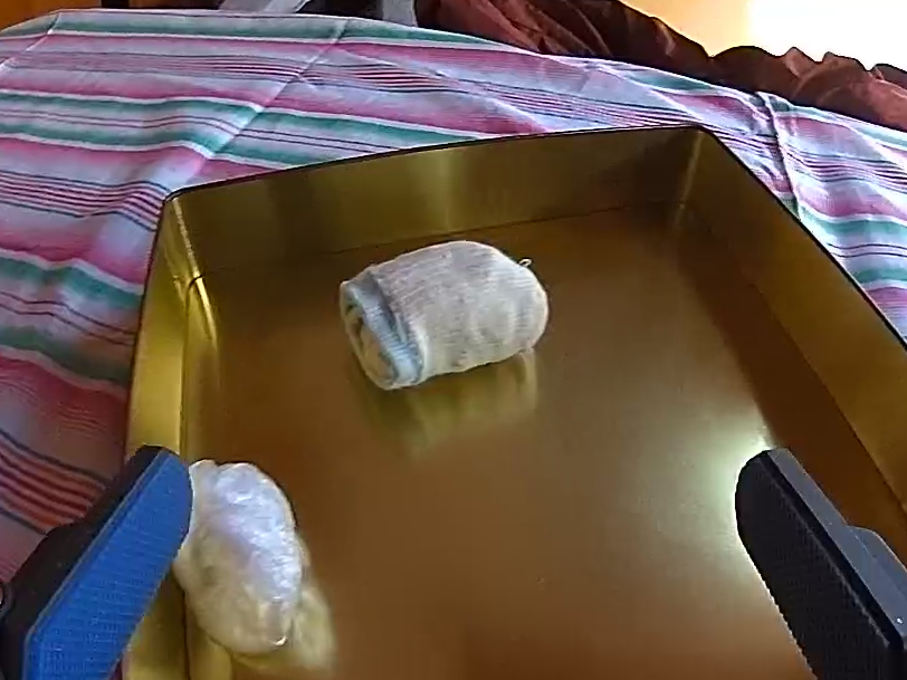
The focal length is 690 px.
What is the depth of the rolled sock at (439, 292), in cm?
27.7
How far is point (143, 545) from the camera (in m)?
0.090
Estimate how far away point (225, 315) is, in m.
0.305
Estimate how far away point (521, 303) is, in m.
0.274
